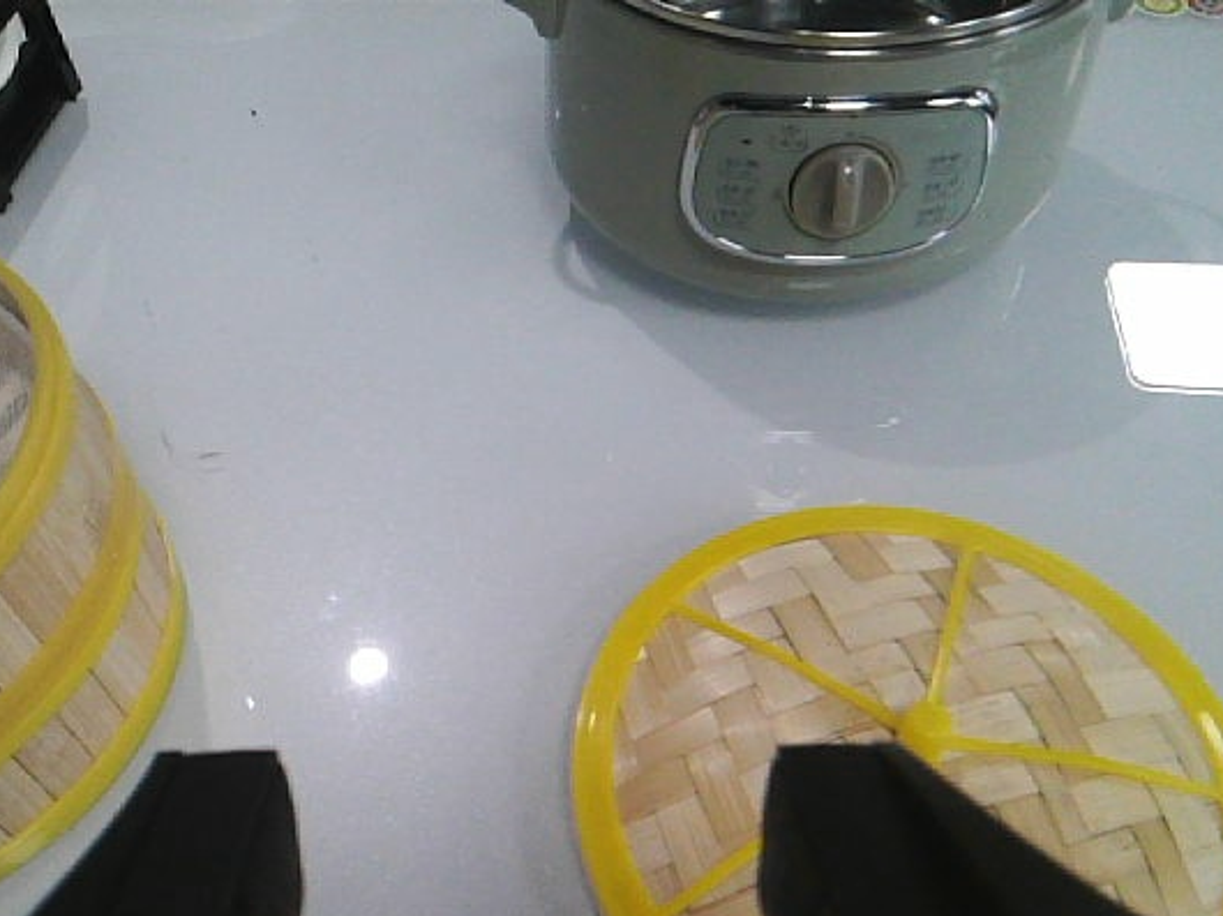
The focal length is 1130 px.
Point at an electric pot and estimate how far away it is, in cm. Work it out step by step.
Position in the image: (767, 148)
Endpoints: (552, 151), (1062, 151)
Size in pixels = 1062 − 552 = 510 px
True size ≈ 22.0 cm
Depth = focal length × true size / size in pixels = 1130 × 22.0 / 510 = 48.7 cm
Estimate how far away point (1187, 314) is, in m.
0.52
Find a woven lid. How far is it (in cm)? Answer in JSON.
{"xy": [931, 633], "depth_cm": 39.2}
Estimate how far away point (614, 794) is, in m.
0.37
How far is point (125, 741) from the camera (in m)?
0.41
